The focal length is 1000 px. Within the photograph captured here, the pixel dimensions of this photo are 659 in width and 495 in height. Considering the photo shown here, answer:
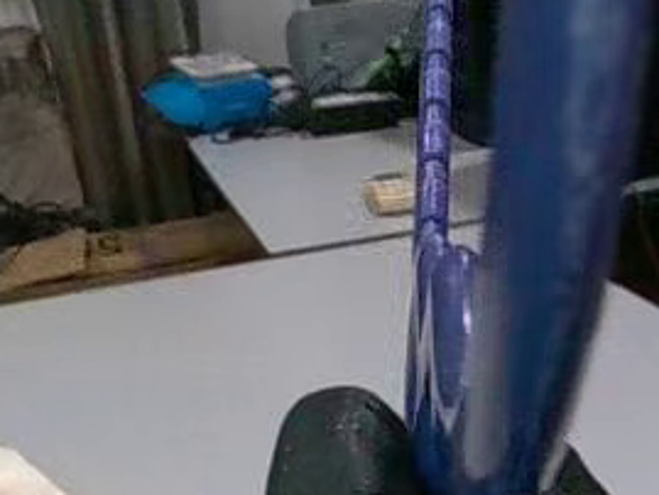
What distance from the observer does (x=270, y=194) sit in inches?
43.30

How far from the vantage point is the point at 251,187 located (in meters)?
1.161

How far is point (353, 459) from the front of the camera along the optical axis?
0.247 ft

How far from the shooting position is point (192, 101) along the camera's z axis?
62.61 inches

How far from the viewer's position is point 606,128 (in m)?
0.067

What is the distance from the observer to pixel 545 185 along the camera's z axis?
68 mm

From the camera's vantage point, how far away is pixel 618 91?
67mm

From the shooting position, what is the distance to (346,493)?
7.1 cm
